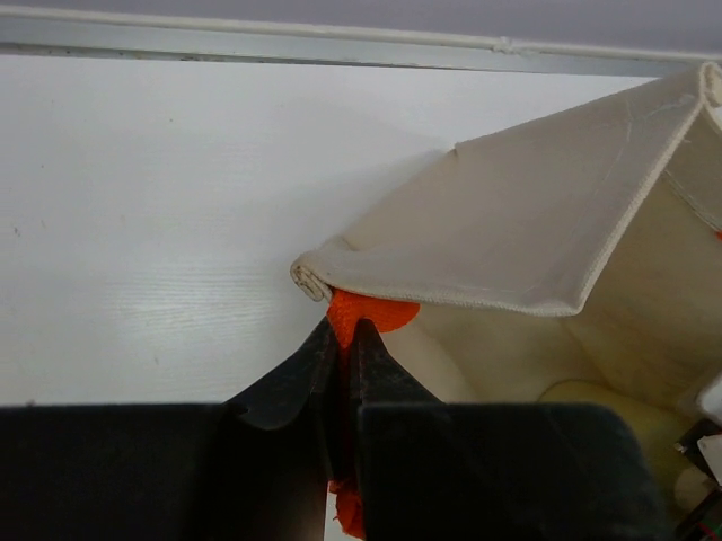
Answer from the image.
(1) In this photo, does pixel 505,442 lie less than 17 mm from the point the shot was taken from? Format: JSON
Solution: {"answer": false}
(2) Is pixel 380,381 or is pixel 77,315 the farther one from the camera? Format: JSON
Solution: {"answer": "pixel 77,315"}
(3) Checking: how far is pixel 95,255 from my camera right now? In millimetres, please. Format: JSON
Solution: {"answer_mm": 332}
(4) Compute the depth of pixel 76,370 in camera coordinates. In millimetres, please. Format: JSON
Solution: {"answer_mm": 327}
